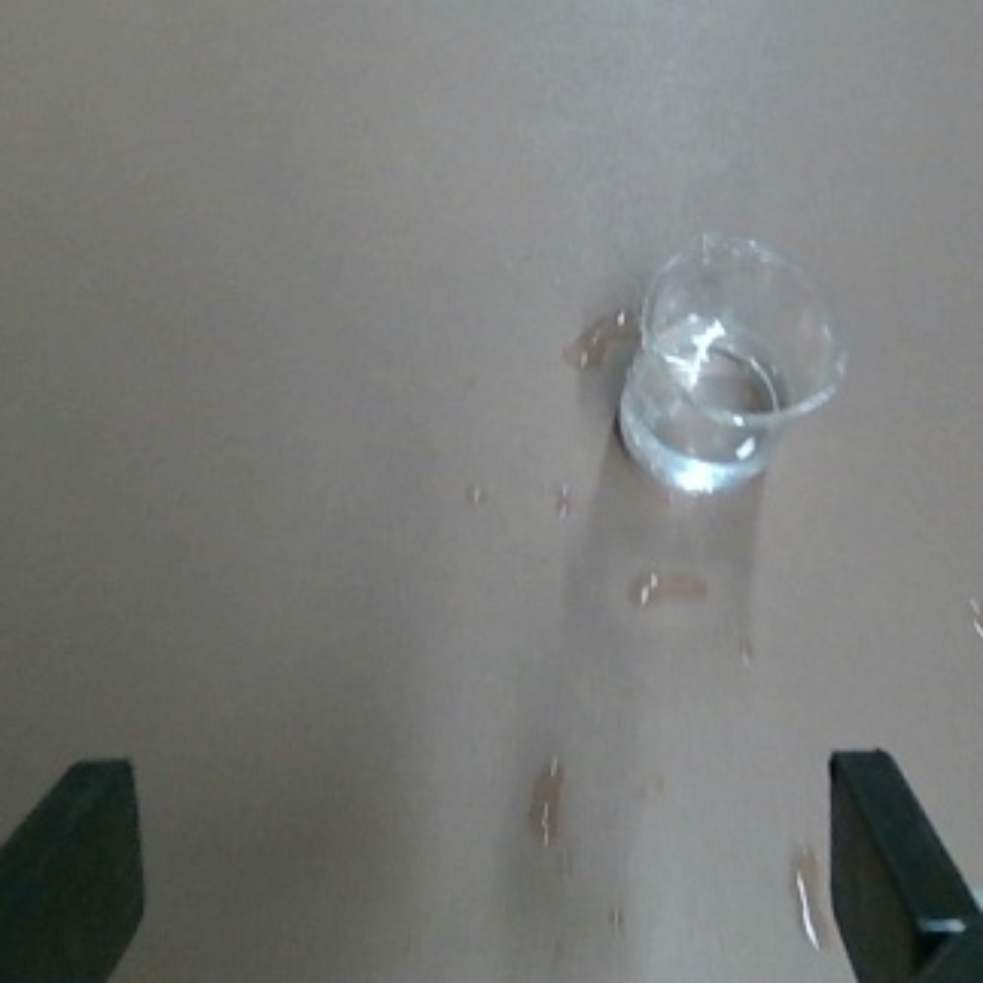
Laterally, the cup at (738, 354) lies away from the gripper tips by 0.062 m right.
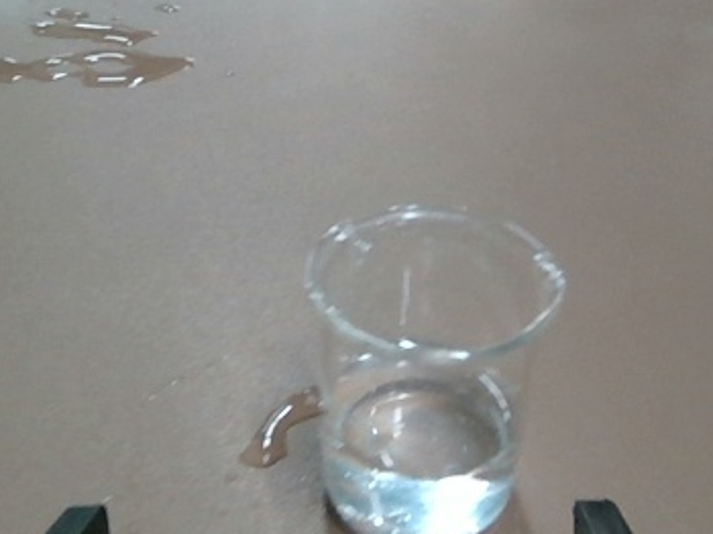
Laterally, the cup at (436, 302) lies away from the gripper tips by 0.024 m right.
